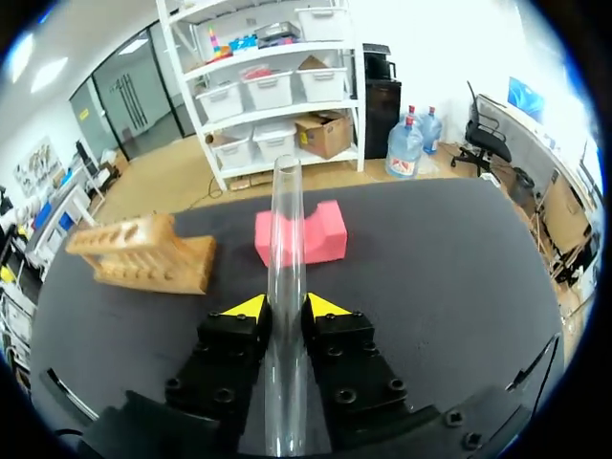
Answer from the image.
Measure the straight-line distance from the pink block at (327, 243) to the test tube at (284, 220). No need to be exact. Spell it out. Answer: three inches
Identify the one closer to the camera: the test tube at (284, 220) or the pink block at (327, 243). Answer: the test tube
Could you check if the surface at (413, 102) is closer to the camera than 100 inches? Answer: yes
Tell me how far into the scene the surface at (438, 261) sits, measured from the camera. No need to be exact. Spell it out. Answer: seven inches
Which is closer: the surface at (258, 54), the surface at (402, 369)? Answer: the surface at (402, 369)
